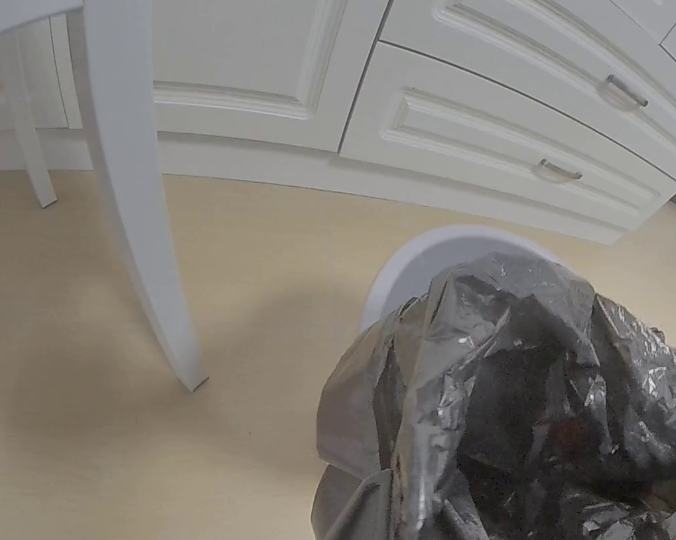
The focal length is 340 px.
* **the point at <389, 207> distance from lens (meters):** 0.609
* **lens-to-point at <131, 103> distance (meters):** 0.126
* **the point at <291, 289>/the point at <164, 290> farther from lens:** point at <291, 289>
